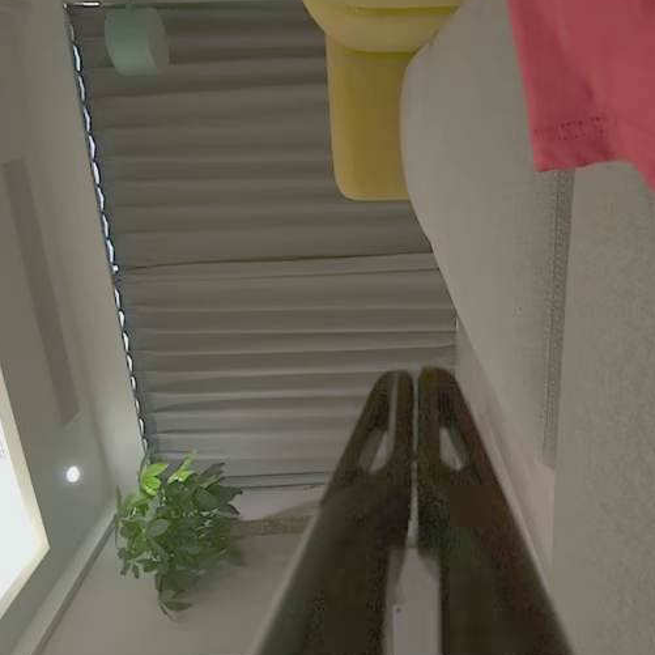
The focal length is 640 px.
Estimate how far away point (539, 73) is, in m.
0.229
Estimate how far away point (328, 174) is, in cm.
363.8
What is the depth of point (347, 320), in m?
3.938
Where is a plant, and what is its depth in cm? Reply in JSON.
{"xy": [178, 513], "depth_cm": 341.8}
